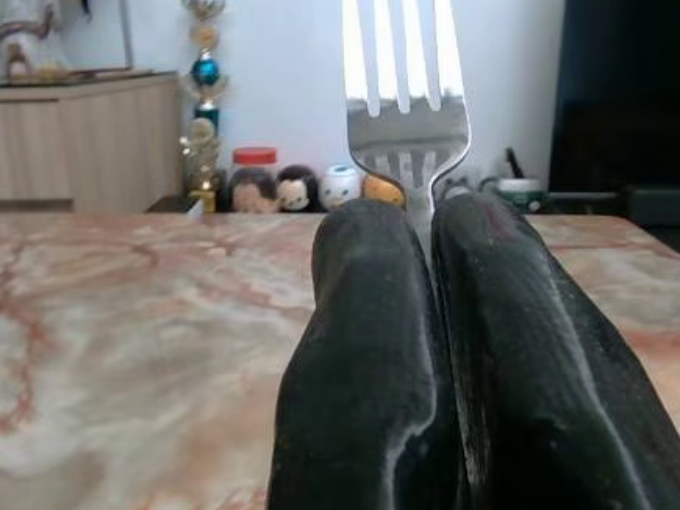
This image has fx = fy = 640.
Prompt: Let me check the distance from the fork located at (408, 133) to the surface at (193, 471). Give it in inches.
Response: about 10 in

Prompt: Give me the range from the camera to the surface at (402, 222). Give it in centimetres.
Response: about 9 cm

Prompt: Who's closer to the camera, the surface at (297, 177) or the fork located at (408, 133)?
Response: the fork located at (408, 133)

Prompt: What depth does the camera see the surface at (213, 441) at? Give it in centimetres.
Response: about 35 cm

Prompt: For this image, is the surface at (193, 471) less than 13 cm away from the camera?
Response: no

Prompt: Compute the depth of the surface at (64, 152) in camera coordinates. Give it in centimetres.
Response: about 91 cm

